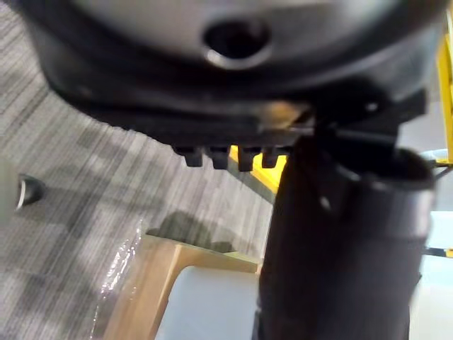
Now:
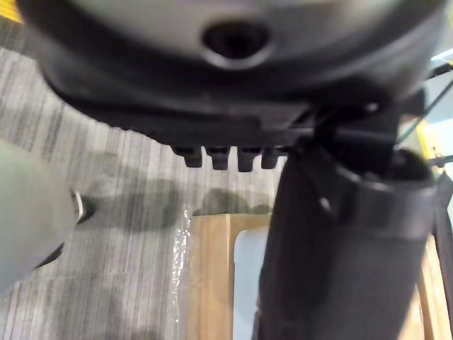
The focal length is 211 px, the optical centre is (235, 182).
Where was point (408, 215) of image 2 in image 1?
moved
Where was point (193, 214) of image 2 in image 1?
[147, 233]
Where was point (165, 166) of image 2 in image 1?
[136, 173]
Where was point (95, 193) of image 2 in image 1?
[48, 180]
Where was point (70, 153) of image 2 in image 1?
[39, 132]
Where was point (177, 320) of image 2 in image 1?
out of view
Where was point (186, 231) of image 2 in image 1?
[132, 249]
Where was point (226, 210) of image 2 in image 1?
[184, 237]
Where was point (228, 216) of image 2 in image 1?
[179, 246]
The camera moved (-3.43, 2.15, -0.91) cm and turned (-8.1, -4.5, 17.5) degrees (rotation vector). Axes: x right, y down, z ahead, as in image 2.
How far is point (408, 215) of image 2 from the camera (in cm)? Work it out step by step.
In image 1: it moved, so can't triangulate
Depth by eye ~ 4.2 cm
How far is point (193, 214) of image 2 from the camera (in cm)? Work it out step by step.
In image 1: (147, 233)
Lens distortion: small
Without the rotation = (147, 233) rotated by (8.1, 4.5, -17.5) degrees = (182, 222)
Disparity in x = 182 - 193 = -11 px
Pixels from centre = 182 - 235 = -53 px
Depth = (focal length * move right - pixels from centre * move ahead) / disparity = (211 * (-3.43) - (-53) * (-0.91)) / (-11) = (-723.73 - 48.23) / (-11) = -771.96 / (-11) = 70.2 cm
